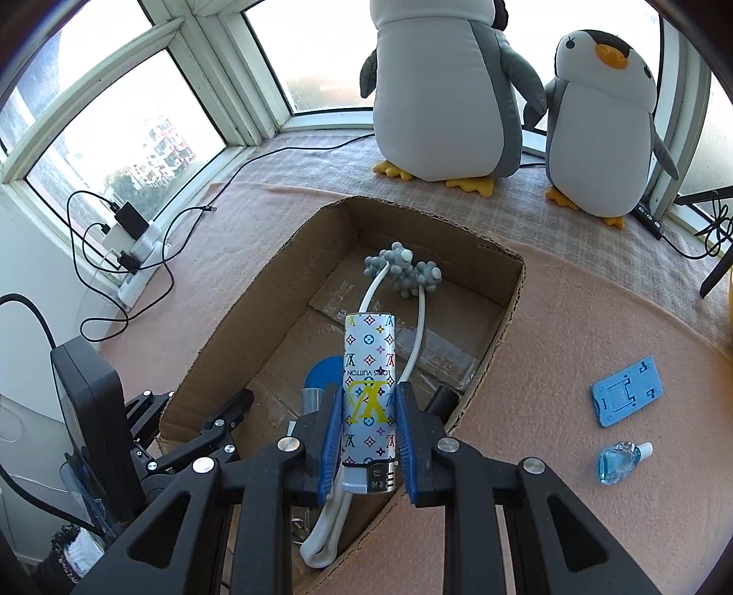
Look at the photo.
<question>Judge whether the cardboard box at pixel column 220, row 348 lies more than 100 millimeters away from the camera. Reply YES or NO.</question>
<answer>YES</answer>
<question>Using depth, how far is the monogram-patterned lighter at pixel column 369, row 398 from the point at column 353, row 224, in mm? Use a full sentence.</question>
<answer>Between the monogram-patterned lighter at pixel column 369, row 398 and the point at column 353, row 224, the distance is 187 millimeters.</answer>
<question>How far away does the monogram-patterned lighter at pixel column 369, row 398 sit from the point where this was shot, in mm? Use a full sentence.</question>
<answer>Measured from the camera, the monogram-patterned lighter at pixel column 369, row 398 is 114 millimeters away.</answer>
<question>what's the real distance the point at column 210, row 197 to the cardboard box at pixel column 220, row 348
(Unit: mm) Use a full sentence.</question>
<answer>distance from the point at column 210, row 197 to the cardboard box at pixel column 220, row 348 is roughly 384 millimeters</answer>
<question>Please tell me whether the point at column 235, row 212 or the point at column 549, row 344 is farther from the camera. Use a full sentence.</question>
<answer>Depth comparison of the point at column 235, row 212 and the point at column 549, row 344: the farther is the point at column 235, row 212.</answer>
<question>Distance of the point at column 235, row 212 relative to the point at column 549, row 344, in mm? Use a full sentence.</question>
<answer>Measured in 3D, the distance from the point at column 549, row 344 to the point at column 235, row 212 is 437 millimeters.</answer>
